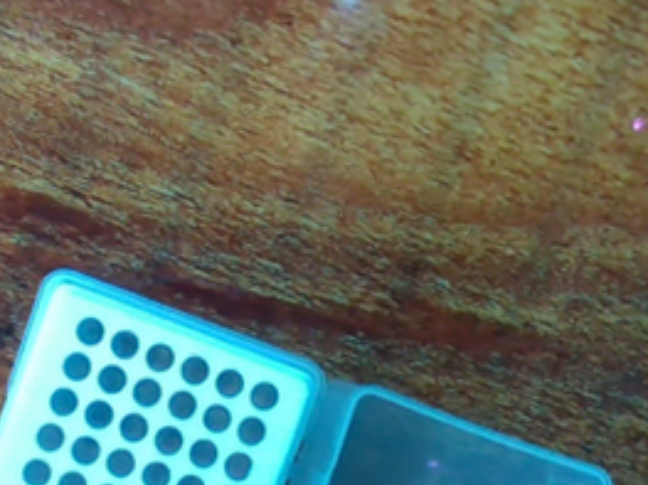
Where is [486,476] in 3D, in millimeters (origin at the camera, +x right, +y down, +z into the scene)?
(49, 72, 348)

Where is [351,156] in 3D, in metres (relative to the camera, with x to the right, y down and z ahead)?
(0.009, -0.029, 0.379)

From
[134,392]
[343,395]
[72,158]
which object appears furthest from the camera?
[72,158]

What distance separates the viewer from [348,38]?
1.250ft

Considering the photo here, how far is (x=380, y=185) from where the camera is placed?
1.245ft

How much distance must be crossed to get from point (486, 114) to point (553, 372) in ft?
0.295

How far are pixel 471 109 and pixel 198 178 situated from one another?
0.313 ft

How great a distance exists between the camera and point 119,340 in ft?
1.006

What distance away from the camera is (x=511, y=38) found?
39.0 cm

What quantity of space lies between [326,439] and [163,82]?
0.131 meters

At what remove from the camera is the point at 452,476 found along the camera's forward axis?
344mm

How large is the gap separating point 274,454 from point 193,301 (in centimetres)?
7.5

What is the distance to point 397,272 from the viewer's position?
1.242 ft

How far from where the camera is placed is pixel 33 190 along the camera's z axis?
1.184ft

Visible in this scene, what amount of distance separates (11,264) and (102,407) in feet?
0.256

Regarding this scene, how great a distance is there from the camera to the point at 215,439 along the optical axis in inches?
12.16

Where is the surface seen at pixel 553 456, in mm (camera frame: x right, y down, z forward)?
(70, 66, 353)

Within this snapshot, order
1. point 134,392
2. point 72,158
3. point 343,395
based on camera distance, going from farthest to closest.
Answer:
point 72,158 > point 343,395 > point 134,392

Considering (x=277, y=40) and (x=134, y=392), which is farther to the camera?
(x=277, y=40)

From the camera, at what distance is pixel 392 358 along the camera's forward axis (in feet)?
1.235

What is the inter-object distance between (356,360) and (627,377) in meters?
0.092

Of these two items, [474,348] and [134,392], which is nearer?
[134,392]

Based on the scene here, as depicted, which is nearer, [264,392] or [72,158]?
[264,392]
